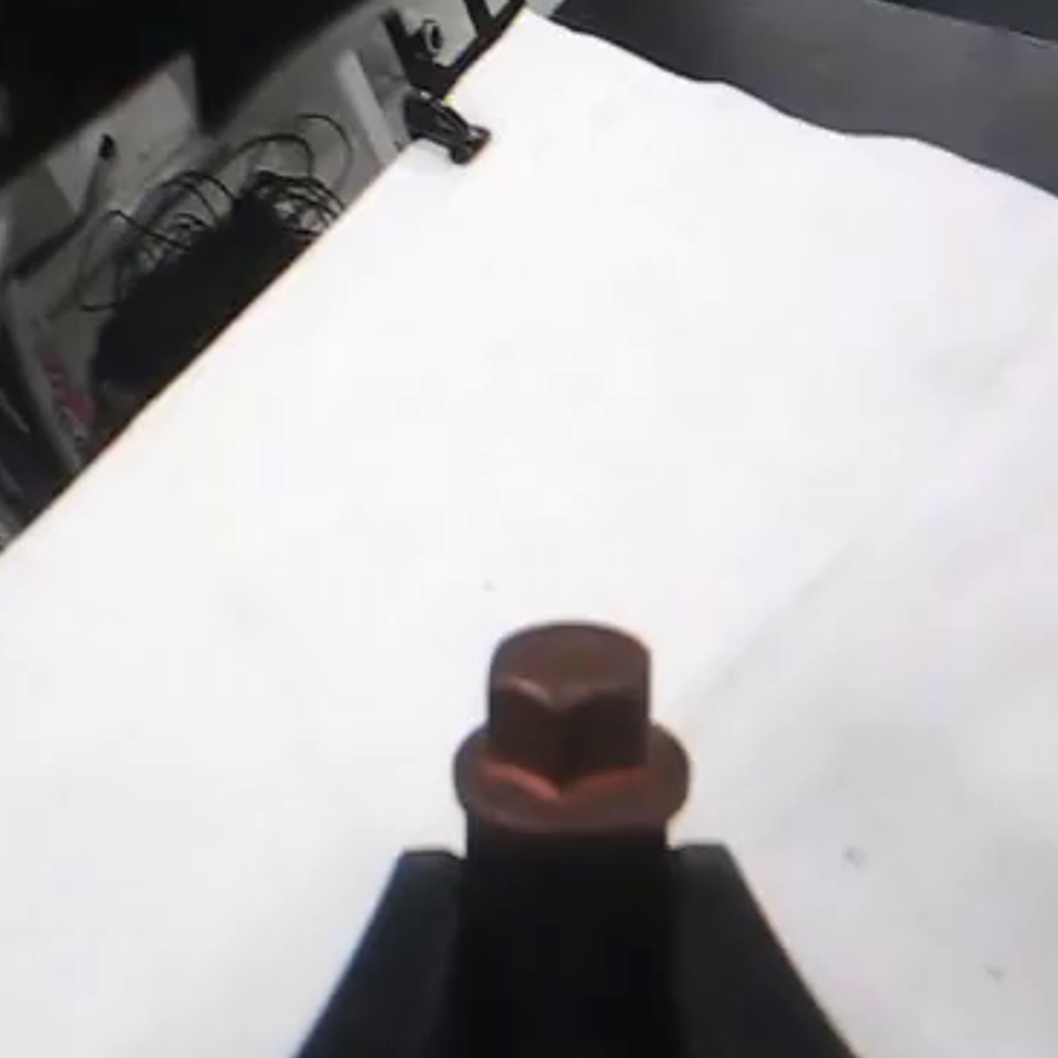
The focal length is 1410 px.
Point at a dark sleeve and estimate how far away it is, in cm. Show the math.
Location: (566, 1045)
Edges: (460, 946), (670, 948)
Apparent span = √((670 - 460)² + (948 - 946)²) = 210 px
Real span ≈ 1.5 cm
Distance = focal length × real span / apparent span = 1410 × 1.5 / 210 = 10.1 cm
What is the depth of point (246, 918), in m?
0.412
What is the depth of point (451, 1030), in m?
0.097
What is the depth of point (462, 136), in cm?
65.1
